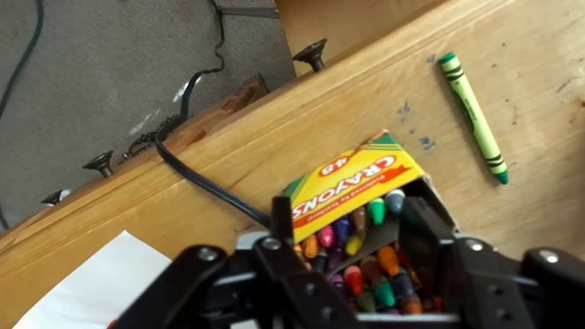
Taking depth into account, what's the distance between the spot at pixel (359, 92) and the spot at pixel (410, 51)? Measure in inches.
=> About 1.5 in
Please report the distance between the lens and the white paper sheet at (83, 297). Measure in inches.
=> About 11.3 in
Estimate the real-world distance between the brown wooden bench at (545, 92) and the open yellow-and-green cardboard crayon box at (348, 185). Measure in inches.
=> About 5.4 in
